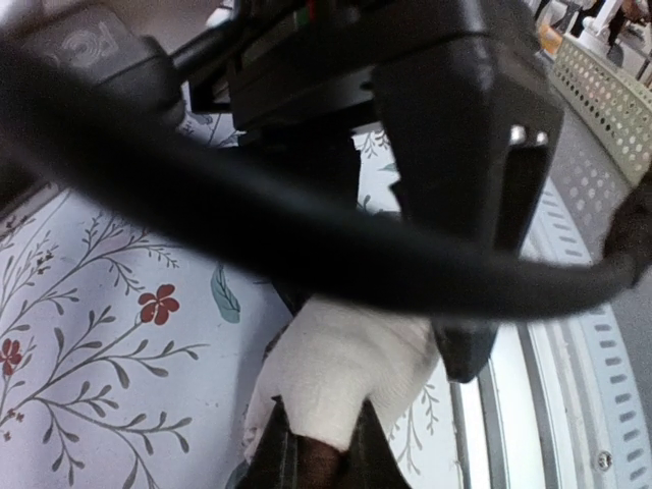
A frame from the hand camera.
Of the two, the spot at [621, 311] and the cream roll at [341, 362], which is closest to the camera?
[1] the spot at [621, 311]
[2] the cream roll at [341, 362]
Answer: 2
Of the two, the spot at [85, 286] and the spot at [556, 241], which is closest to the camera?
[1] the spot at [556, 241]
[2] the spot at [85, 286]
Answer: 2
Of the two, the spot at [534, 445] and the spot at [549, 365], which is closest to the camera?
[1] the spot at [534, 445]
[2] the spot at [549, 365]
Answer: 1
Please determine how far apart the spot at [621, 311] and the cream roll at [341, 362] are.
[1] 207 millimeters
[2] 141 millimeters
Answer: 1
What is the distance between the spot at [534, 445] and the spot at [549, 365], measured point to point?
[1] 68 millimeters
[2] 42 millimeters
[3] 110 millimeters
Answer: 2
